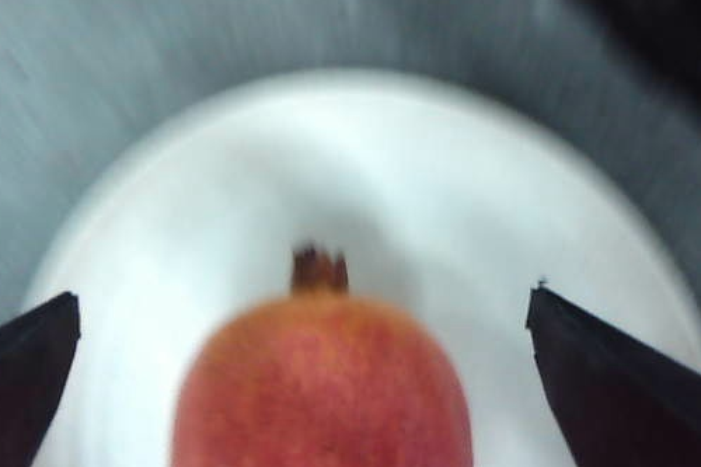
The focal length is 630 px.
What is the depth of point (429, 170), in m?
0.197
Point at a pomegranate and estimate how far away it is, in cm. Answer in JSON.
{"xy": [321, 403], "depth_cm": 13.8}
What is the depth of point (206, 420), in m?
0.144
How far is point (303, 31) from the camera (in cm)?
21.6
